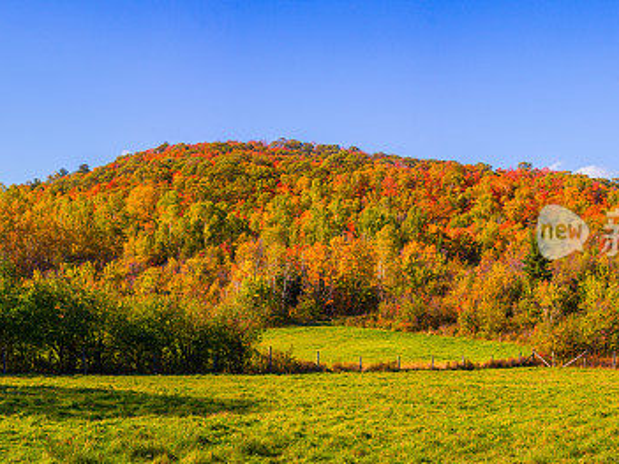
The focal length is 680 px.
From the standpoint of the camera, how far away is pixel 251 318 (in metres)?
49.7

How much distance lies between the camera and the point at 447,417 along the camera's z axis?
24819 mm

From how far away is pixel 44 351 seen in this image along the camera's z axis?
146 ft

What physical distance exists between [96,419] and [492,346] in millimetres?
63683

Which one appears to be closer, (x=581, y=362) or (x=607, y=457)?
(x=607, y=457)

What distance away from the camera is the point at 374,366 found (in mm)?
52189

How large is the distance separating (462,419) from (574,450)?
5.82m

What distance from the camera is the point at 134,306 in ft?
155

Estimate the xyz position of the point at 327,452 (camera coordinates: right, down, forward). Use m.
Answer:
(0.38, 5.79, 18.00)

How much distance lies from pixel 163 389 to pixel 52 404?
845 cm

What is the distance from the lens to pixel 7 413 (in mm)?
23413

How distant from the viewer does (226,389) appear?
35.1m

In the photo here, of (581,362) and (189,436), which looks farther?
(581,362)

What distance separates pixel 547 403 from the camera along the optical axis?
29900mm

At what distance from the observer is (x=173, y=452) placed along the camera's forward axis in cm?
1723

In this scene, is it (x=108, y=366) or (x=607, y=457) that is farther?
(x=108, y=366)

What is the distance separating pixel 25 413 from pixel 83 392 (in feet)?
25.1

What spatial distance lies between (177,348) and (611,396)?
27091 millimetres

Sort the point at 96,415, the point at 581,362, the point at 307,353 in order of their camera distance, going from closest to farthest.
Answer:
the point at 96,415, the point at 581,362, the point at 307,353

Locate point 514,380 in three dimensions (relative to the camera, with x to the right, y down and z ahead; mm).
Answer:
(12336, 9160, 43911)

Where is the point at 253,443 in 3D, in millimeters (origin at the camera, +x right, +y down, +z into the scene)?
(-1600, 5759, 18401)

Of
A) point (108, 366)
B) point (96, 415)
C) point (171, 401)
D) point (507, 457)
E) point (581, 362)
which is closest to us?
point (507, 457)

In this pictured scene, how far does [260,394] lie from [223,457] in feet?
52.3
